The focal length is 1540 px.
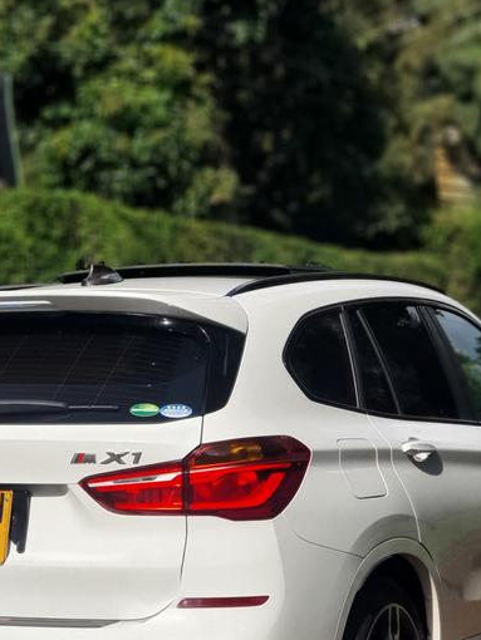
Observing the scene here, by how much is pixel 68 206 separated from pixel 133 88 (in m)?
6.89

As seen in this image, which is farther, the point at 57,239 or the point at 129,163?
the point at 129,163

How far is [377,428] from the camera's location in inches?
196

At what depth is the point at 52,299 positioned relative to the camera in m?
4.70

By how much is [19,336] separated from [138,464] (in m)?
0.69

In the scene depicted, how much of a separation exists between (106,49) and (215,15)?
1959mm

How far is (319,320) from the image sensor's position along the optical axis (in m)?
5.01

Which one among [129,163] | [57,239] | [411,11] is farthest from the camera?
[411,11]

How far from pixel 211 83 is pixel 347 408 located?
20126mm

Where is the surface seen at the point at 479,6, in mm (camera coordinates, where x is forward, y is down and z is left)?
(32651, -6691, -5102)

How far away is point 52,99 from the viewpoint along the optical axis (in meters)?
26.5

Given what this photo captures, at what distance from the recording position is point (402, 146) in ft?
101

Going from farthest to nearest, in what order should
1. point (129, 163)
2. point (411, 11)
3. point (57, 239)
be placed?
point (411, 11) > point (129, 163) > point (57, 239)

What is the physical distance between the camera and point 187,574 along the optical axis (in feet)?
14.0

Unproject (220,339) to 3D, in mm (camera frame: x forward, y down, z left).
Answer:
(4538, 57, 59)

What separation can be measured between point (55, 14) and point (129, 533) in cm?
2359

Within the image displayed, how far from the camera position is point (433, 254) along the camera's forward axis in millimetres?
26739

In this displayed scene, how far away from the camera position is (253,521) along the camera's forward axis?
4.30 m

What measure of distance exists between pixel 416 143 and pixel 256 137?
628 cm

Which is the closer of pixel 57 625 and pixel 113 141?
pixel 57 625

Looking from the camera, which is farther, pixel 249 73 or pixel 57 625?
pixel 249 73

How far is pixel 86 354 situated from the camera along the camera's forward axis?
4621mm

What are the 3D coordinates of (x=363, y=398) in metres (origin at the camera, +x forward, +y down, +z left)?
(5.02, 0.25, -0.40)
